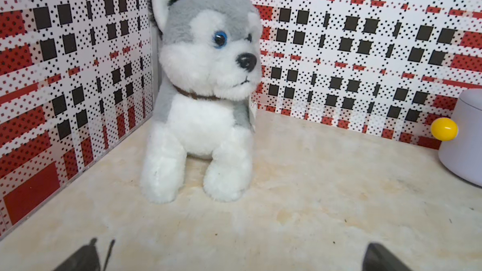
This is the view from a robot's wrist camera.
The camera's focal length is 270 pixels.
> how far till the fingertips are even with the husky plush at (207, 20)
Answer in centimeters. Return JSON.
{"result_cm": 18.5}
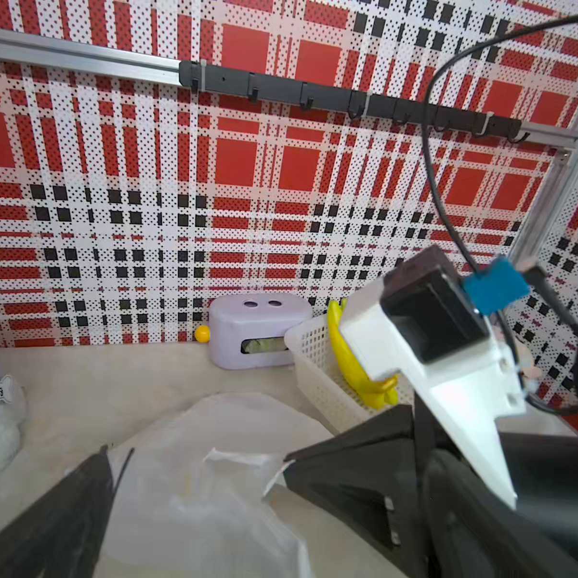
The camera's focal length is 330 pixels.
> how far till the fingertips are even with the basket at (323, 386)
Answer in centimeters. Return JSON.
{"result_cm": 32.1}
